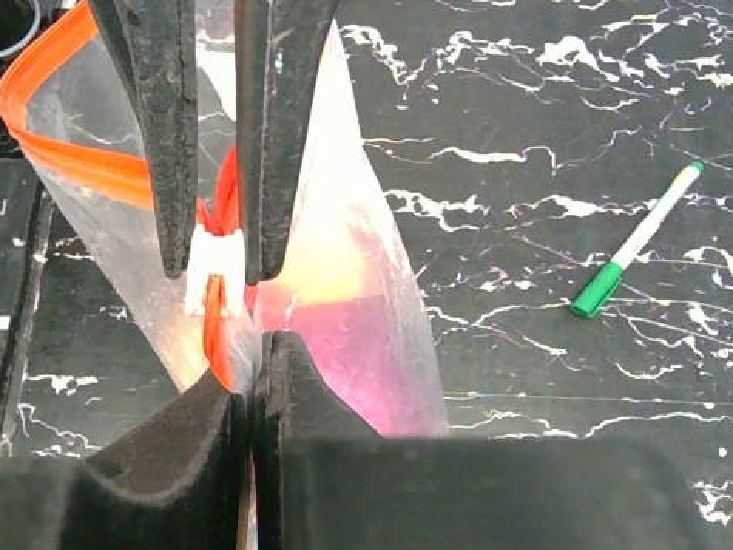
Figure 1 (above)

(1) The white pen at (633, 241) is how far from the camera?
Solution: 0.443 m
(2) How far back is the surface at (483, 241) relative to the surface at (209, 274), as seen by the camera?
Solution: 0.331 m
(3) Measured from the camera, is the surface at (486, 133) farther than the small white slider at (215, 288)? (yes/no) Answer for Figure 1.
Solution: yes
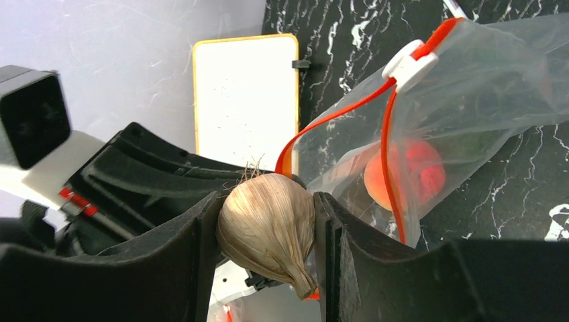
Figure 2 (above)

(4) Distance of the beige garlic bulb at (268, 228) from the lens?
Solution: 0.118 m
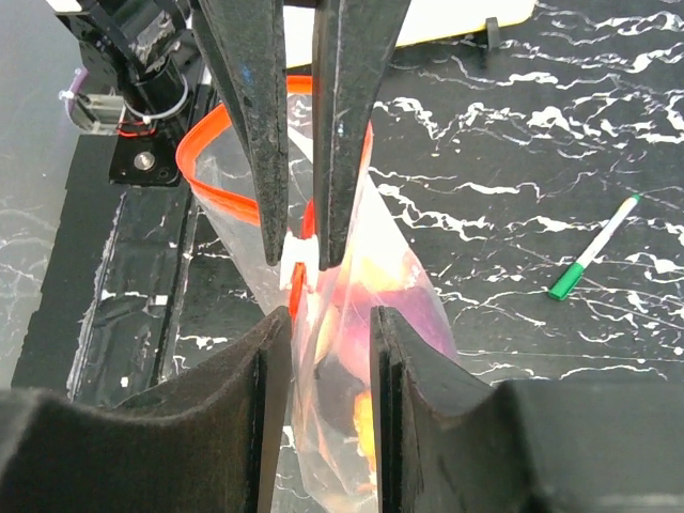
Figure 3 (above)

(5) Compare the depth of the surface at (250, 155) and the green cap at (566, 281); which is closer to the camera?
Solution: the surface at (250, 155)
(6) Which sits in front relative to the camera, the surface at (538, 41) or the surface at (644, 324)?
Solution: the surface at (644, 324)
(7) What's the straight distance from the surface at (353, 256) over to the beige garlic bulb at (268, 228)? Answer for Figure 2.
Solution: 0.055 m
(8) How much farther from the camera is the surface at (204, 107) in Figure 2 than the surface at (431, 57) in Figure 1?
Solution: 0.079 m
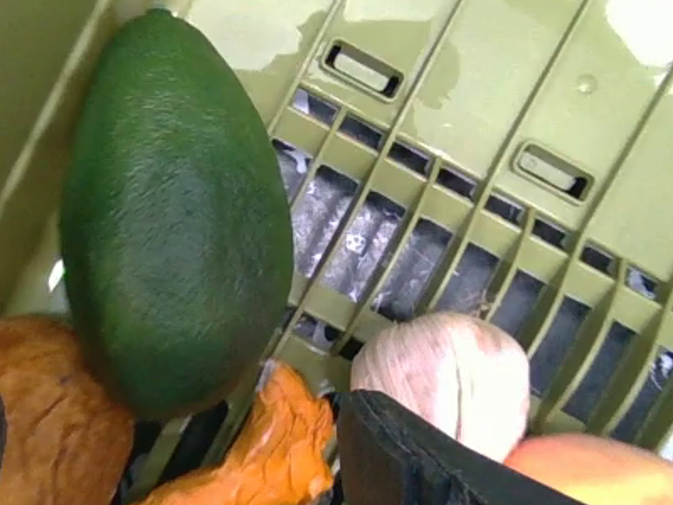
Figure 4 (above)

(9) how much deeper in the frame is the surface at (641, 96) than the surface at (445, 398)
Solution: 0.057 m
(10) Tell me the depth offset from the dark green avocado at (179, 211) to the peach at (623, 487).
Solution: 0.026 m
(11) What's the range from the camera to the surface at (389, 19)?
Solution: 0.233 m
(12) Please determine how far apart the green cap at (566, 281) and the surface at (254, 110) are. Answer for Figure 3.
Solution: 0.389 m
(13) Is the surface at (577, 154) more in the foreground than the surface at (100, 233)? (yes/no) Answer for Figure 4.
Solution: no
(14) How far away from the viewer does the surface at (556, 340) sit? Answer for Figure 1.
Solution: 0.422 m
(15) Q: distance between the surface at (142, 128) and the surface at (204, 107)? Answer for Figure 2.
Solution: 0.393 m
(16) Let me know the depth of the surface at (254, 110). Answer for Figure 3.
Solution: 0.098 m
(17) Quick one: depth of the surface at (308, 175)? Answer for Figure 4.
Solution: 0.226 m
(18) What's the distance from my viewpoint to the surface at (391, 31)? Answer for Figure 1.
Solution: 0.490 m
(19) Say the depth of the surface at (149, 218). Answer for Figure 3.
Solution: 0.452 m
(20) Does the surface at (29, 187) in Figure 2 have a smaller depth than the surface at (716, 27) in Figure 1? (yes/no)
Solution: yes
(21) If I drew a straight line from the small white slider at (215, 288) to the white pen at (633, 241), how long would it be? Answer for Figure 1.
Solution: 0.387 m
